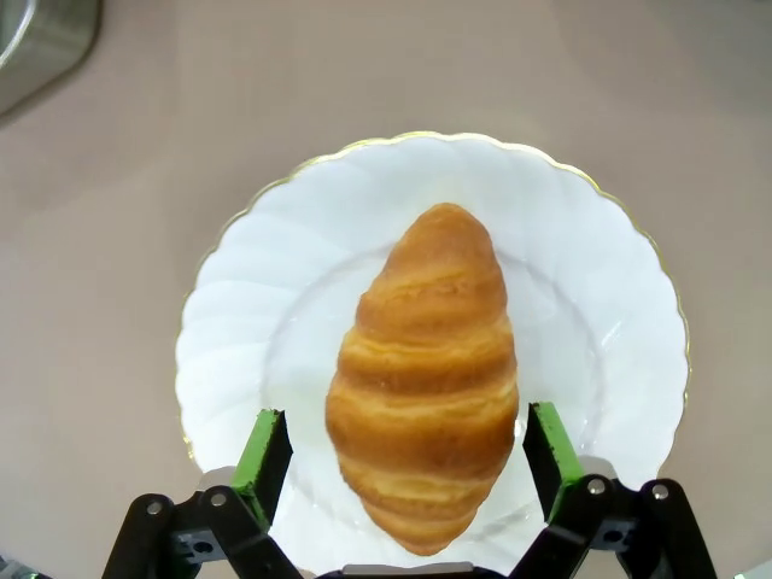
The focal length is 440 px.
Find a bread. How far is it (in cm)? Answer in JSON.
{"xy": [422, 363], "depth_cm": 13.3}
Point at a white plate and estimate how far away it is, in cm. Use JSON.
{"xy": [243, 303], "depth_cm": 16.6}
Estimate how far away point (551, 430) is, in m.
0.116
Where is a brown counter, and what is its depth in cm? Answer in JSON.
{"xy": [110, 181], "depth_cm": 17.2}
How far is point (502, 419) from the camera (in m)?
0.134
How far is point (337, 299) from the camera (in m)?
0.165
